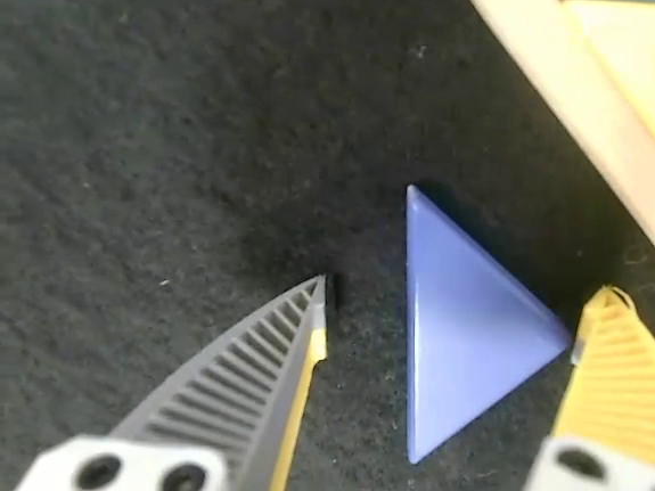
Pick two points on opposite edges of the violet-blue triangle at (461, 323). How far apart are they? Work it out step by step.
True span: about 3.1 cm
Edge pixels: (407, 324), (560, 323)
Span in pixels = sqrt((560 - 407)^2 + (324 - 323)^2) = 153 px
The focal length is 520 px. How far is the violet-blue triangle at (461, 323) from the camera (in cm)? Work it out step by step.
Depth = focal length * true span / span in pixels = 520 * 3.1 / 153 = 10.5 cm
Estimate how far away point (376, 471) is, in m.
0.12
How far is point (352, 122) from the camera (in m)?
0.09
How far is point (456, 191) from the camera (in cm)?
9.6
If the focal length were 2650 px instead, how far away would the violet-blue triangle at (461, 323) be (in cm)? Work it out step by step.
Depth = focal length * true span / span in pixels = 2650 * 3.1 / 153 = 53.7 cm
